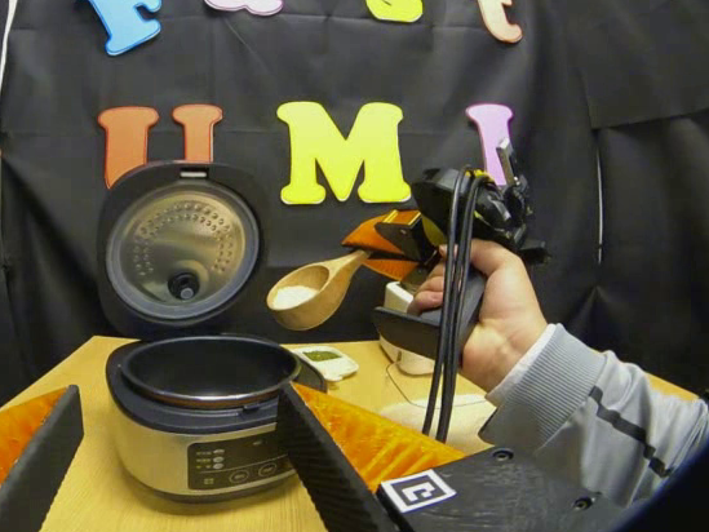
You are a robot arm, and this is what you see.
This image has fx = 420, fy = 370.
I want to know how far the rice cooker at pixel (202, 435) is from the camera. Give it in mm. 304 millimetres
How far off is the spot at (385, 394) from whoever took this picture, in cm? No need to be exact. 63 centimetres
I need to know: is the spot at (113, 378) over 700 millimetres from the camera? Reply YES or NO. NO
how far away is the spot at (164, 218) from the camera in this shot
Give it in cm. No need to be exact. 43 centimetres
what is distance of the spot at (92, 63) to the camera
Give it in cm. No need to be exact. 75 centimetres
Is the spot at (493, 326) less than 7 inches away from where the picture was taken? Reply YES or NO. NO
